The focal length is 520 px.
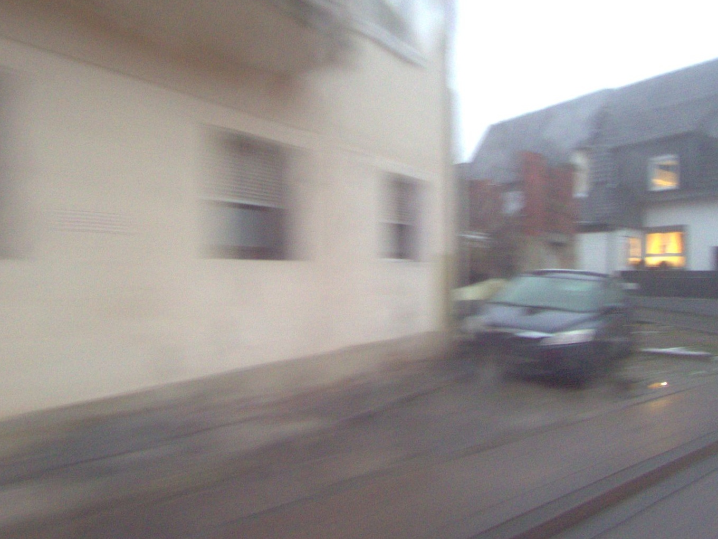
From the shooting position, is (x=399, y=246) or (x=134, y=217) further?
(x=399, y=246)

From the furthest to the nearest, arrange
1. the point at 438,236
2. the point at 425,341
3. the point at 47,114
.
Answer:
the point at 438,236, the point at 425,341, the point at 47,114

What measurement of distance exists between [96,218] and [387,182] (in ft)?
15.0

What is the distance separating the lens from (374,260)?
6.98m

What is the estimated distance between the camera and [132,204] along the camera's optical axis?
4.18 meters

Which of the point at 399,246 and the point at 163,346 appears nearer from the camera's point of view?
the point at 163,346

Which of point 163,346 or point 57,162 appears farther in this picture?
point 163,346

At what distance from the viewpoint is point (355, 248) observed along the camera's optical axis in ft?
21.7

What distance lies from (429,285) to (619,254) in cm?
1260

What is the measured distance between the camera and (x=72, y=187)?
12.4 feet

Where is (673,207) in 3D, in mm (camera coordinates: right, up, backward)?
(11299, 2154, -19354)

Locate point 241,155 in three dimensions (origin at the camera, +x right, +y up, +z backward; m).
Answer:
(-1.23, 1.14, -5.45)

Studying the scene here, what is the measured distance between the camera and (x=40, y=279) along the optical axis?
3588mm

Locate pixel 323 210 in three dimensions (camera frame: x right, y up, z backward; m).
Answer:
(-0.43, 0.66, -6.15)

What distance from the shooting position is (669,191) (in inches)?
757

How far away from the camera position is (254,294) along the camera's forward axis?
5222mm

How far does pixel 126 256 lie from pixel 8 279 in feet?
2.80

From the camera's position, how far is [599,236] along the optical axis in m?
18.6

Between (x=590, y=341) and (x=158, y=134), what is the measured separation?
5607 mm

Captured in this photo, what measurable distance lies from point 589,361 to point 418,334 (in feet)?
7.49

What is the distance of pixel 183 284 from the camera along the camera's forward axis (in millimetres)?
4542

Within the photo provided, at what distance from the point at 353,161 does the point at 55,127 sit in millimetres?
3643

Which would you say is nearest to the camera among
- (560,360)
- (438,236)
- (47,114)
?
(47,114)
